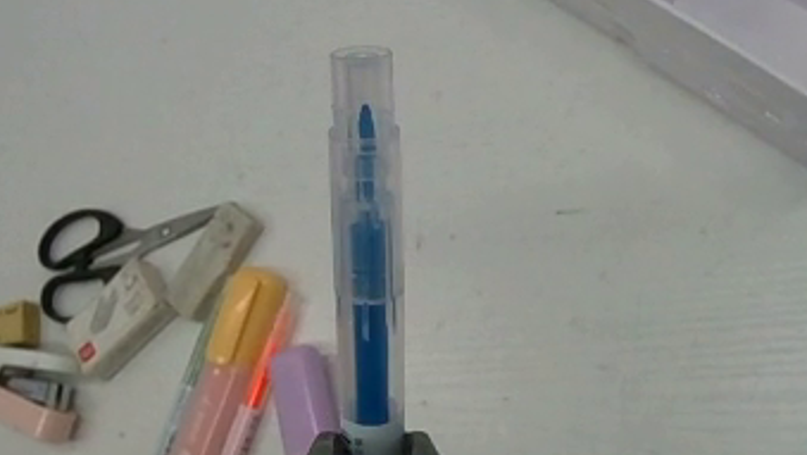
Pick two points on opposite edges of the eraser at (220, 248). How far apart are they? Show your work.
Actual size: about 5.3 cm
Opposite edges: (179, 311), (244, 213)
Size in the image = sqrt((244 - 179)^2 + (311 - 213)^2) = 118 px
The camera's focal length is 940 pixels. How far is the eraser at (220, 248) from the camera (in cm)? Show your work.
Depth = focal length * actual size / size in the image = 940 * 5.3 / 118 = 42.2 cm
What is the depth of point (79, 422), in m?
0.45
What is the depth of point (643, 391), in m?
0.34
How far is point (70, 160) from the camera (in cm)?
49.4
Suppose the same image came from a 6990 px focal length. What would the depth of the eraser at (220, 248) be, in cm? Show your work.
Depth = focal length * actual size / size in the image = 6990 * 5.3 / 118 = 314.0 cm
